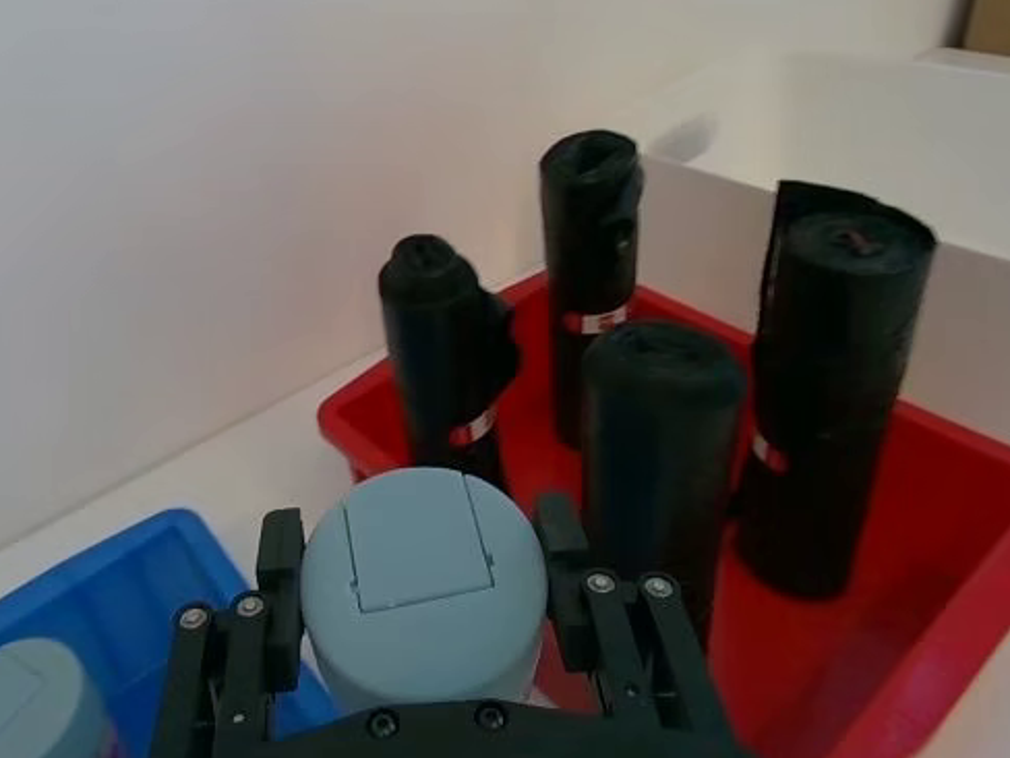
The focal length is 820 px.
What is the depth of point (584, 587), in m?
0.159
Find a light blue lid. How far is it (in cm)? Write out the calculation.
Pixel: (421, 585)
Endpoints: (302, 597), (546, 576)
Apparent span = √((546 - 302)² + (597 - 576)²) = 245 px
Actual span ≈ 5.0 cm
Distance = focal length · actual span / apparent span = 820 · 5.0 / 245 = 16.7 cm
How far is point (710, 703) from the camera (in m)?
0.139
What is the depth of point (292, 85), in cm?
41.6
